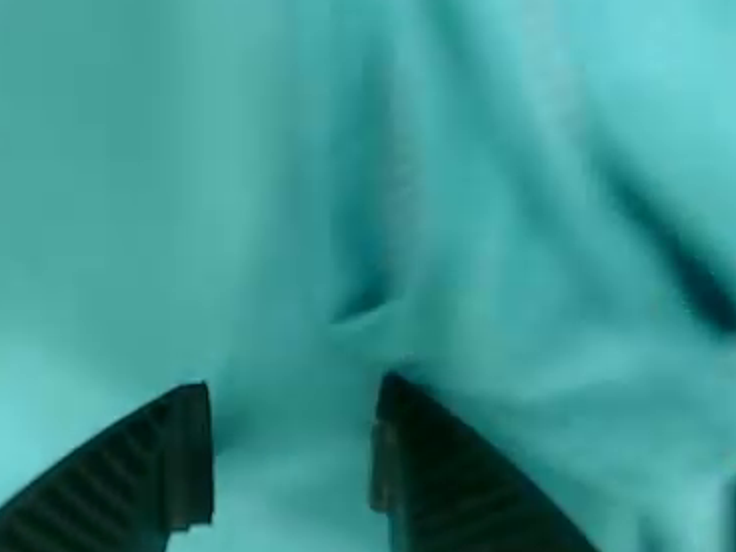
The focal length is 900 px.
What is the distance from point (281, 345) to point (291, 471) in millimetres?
20

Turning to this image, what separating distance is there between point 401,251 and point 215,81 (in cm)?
3.6

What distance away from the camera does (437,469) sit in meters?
0.11

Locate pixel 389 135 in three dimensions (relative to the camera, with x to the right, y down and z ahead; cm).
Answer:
(0.3, -2.0, 12.5)

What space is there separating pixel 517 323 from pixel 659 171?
27 mm

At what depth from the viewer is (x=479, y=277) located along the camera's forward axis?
12.9 centimetres

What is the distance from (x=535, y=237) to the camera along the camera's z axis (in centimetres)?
12.7

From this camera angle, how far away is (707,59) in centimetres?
12.3

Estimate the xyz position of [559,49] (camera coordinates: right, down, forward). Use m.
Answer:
(0.025, -0.030, 0.123)

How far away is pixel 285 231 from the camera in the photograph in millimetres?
129

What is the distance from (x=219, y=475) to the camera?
13.9cm

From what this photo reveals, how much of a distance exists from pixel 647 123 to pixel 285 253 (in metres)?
0.05

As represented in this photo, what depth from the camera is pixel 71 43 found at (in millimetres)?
122

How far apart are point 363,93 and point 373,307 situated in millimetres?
31

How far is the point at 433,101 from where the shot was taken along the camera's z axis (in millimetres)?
124

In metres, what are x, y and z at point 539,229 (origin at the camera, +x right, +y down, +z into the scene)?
(0.023, -0.006, 0.127)

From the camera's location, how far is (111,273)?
0.13 metres

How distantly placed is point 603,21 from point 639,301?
1.45 inches
